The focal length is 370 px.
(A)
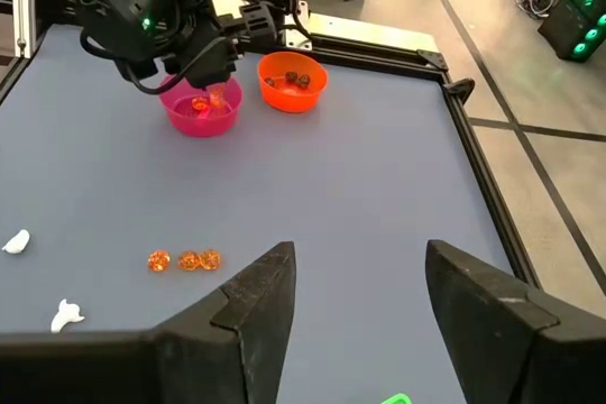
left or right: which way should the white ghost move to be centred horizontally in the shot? Right.
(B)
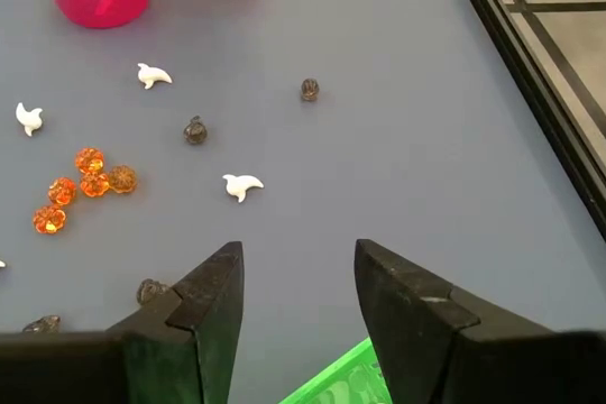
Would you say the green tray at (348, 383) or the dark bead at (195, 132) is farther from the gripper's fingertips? The dark bead.
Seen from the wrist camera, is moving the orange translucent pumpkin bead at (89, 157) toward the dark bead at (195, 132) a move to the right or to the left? Right.
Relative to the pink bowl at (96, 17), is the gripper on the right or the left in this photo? Right.
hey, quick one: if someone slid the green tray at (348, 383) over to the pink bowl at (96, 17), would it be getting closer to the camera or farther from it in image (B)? Farther.
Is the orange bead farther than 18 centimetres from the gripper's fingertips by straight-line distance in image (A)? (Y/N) Y.
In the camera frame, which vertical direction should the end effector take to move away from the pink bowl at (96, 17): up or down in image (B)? Down.
